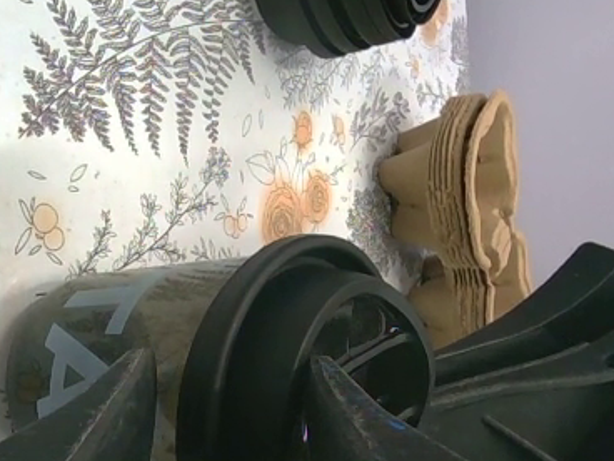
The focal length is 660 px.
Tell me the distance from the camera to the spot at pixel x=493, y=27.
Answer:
67.4cm
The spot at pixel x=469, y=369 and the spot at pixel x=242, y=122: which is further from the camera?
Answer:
the spot at pixel x=242, y=122
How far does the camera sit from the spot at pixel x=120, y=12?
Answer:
24.2cm
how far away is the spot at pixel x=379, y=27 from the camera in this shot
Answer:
31.0cm
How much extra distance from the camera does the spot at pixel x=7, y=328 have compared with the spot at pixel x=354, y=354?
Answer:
2.6cm
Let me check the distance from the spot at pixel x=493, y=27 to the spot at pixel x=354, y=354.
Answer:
57.8cm
